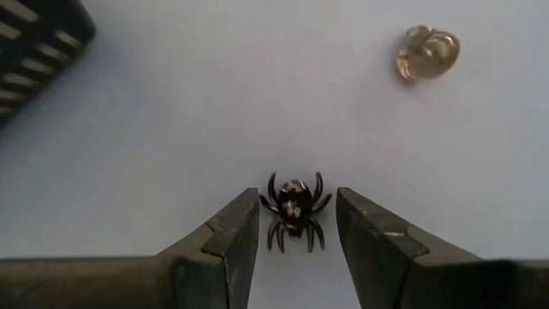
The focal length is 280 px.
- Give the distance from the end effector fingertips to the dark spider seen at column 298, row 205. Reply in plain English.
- The Euclidean distance from the gripper fingertips to the dark spider seen at column 298, row 205 is 0.3 centimetres.
